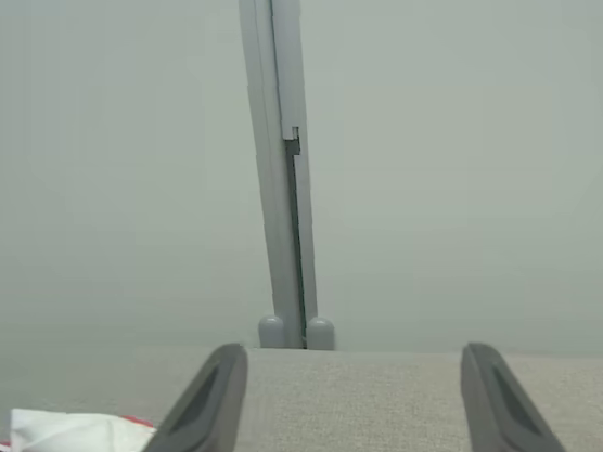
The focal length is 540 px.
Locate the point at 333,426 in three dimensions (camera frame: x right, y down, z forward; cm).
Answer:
(1.9, 12.6, 32.1)

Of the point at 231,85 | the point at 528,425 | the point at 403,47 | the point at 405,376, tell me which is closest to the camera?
the point at 528,425

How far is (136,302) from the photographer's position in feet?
2.644

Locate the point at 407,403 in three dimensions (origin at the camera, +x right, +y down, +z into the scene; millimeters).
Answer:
(70, 119, 343)

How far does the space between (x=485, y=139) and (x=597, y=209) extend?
162mm

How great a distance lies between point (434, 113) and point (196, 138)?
0.968ft

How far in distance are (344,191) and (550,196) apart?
0.251 meters

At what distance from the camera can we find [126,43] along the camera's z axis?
691 millimetres

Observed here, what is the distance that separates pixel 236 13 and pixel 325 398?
1.556 ft

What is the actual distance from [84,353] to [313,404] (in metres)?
0.218

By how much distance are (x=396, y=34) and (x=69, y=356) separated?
1.544ft

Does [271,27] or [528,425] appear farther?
[271,27]

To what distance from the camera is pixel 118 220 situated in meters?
0.768

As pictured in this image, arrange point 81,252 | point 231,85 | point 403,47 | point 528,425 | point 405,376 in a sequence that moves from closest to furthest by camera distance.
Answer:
point 528,425, point 405,376, point 403,47, point 231,85, point 81,252

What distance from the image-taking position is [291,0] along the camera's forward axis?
641 millimetres

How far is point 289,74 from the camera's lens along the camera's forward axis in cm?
66.6

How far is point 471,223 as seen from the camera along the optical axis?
66.7 centimetres

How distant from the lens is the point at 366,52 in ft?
2.092

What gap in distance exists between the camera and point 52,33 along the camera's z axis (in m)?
0.705

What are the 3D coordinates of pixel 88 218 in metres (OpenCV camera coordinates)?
(-0.295, -0.007, 0.776)

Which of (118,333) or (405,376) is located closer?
(405,376)

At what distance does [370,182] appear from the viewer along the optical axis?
0.680 metres
